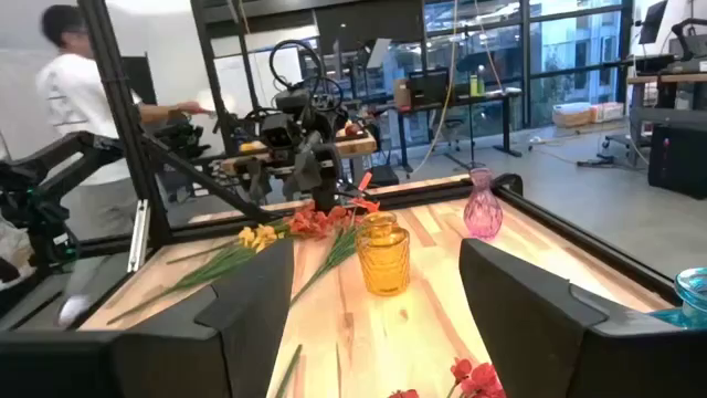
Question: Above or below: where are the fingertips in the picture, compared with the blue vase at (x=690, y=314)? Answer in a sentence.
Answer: The fingertips appear above the blue vase at (x=690, y=314) in the picture.

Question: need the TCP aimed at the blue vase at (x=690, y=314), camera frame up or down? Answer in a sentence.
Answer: To aim directly at the blue vase at (x=690, y=314), the end effector must shift, in its own camera frame, down.

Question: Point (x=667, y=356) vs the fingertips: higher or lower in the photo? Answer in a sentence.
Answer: In the photo, point (x=667, y=356) appears lower than the fingertips.

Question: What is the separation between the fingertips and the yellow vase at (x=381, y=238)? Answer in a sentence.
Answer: The yellow vase at (x=381, y=238) is located 34.2 centimetres from the end effector's fingertips.

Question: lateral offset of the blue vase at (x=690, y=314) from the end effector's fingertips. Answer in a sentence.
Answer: The lateral offset of the blue vase at (x=690, y=314) from the gripper fingertips is 19.2 centimetres to the right.

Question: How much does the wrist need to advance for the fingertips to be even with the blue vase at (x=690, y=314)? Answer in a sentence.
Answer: Projected onto the approach axis, the distance from the fingertips to the blue vase at (x=690, y=314) comes to 7.8 centimetres.

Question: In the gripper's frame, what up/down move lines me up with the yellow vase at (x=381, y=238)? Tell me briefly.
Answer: It's 15.2 centimetres down in the gripper's frame.

